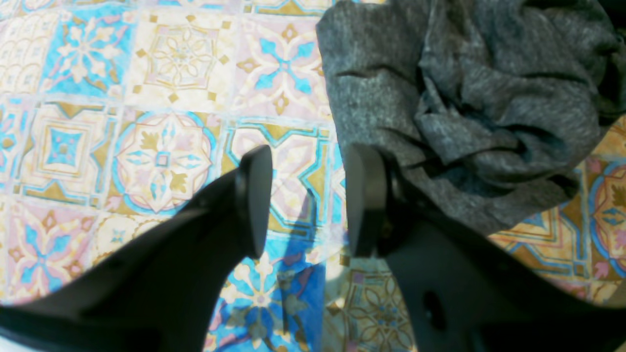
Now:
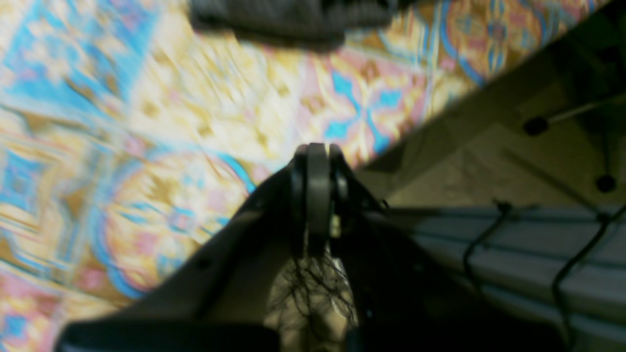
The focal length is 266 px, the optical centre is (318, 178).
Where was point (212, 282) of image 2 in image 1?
on the gripper
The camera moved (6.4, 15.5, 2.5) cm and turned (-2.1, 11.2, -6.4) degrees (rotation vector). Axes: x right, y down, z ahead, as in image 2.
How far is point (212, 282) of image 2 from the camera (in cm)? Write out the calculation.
In image 1: it moves with the camera, so can't triangulate
Estimated depth ~ 5.5 cm
